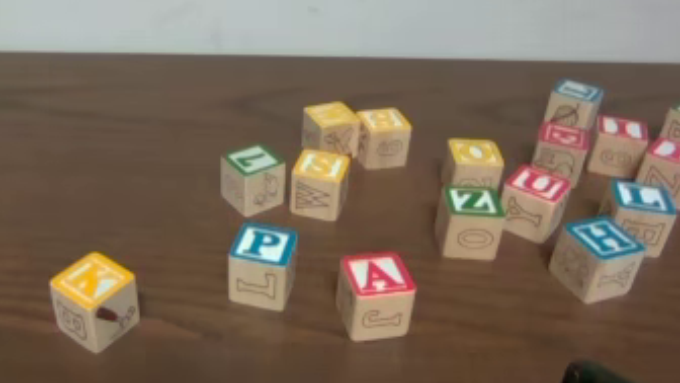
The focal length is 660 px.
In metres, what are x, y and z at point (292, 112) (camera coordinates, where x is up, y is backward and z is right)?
(0.063, -0.523, -0.039)

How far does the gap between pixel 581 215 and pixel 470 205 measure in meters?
0.10

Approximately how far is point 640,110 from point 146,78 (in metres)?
0.41

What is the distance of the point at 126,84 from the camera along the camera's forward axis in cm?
54.4

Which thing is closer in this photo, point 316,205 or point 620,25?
point 316,205

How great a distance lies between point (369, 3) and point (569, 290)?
12.86 inches

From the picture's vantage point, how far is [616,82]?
0.61 m

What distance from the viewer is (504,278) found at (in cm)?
38.1

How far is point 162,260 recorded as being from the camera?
0.36 meters

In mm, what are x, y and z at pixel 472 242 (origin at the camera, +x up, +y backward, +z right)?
(-28, -384, 71)

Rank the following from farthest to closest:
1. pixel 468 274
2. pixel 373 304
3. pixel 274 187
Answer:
1. pixel 274 187
2. pixel 468 274
3. pixel 373 304

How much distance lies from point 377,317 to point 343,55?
354mm

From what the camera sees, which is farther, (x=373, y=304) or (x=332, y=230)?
(x=332, y=230)

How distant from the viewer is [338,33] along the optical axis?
24.01 inches

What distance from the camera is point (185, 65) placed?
0.58m

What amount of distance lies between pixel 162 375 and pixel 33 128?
26.5 centimetres

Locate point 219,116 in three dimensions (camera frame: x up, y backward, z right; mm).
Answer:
(59, -508, -95)

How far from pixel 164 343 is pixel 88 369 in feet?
0.12

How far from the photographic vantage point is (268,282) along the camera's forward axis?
330 millimetres

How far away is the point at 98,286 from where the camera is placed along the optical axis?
0.30 m

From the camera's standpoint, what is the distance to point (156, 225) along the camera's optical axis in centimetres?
38.7

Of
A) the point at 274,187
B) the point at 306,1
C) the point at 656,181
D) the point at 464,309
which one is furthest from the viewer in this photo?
the point at 306,1

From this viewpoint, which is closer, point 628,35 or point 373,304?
point 373,304
